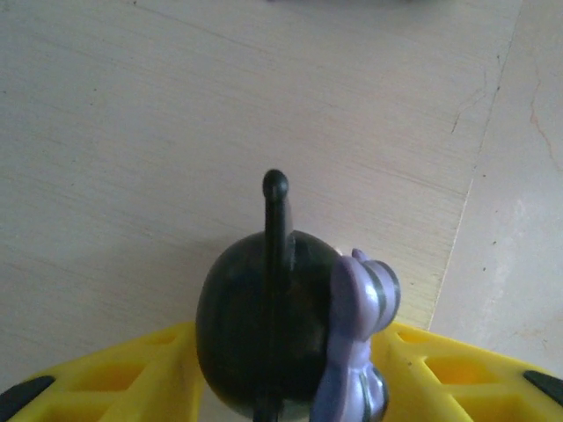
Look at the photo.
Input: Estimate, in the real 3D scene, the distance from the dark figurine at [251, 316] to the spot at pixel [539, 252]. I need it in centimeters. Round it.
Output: 17 cm
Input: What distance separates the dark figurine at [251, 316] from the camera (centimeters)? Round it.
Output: 7 cm
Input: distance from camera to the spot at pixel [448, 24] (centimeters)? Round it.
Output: 11 cm
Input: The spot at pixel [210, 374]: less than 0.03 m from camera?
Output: no
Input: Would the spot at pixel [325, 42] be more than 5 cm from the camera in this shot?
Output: yes
